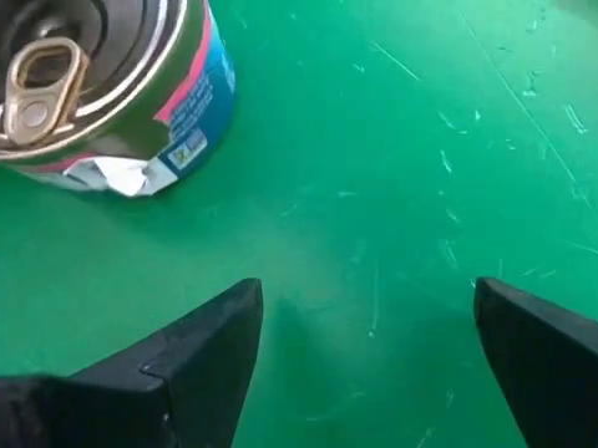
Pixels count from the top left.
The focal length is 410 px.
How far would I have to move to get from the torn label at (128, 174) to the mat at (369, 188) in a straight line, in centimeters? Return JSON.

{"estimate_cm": 7.4}

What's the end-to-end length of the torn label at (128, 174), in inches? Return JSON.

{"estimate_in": 1.3}

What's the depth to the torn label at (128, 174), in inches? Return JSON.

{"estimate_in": 4.8}

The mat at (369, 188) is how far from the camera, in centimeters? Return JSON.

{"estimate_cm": 13.2}

